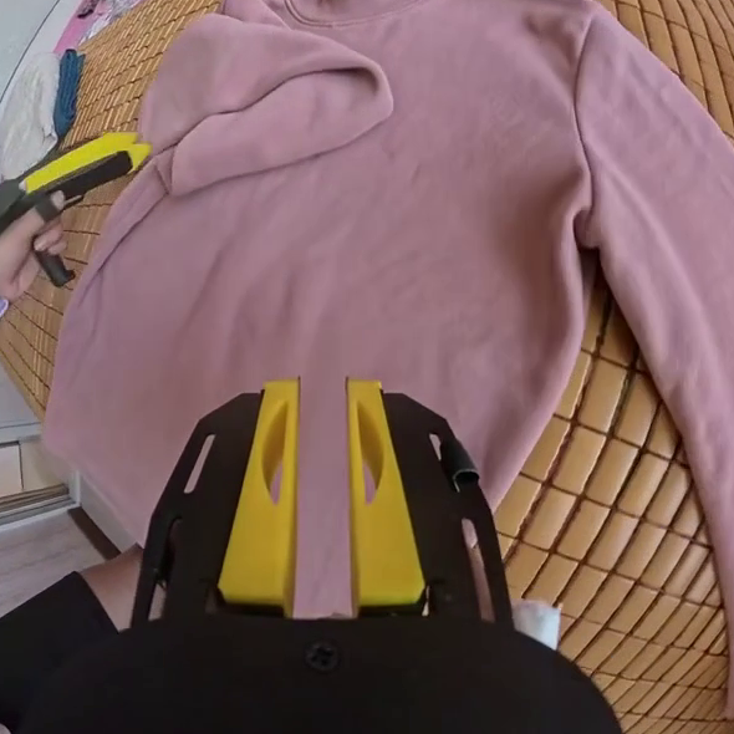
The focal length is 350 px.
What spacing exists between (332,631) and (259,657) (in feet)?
0.041

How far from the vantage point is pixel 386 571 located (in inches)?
2.43

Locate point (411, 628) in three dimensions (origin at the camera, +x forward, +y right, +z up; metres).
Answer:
(0.047, 0.008, -0.042)

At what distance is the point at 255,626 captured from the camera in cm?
4.5

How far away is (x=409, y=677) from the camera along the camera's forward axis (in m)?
0.040

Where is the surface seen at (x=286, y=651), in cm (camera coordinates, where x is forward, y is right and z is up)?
(4.2, -1.1, -4.4)

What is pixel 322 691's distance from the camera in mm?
37

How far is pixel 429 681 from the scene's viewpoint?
0.130 feet

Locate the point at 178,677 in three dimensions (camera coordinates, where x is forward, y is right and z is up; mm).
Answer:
(34, -27, -47)

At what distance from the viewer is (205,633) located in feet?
0.137

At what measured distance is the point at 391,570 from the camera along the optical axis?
0.062 meters

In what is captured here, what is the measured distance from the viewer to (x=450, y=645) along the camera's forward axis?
0.146 feet

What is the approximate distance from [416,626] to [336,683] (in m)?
0.016

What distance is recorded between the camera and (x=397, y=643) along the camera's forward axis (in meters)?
0.045
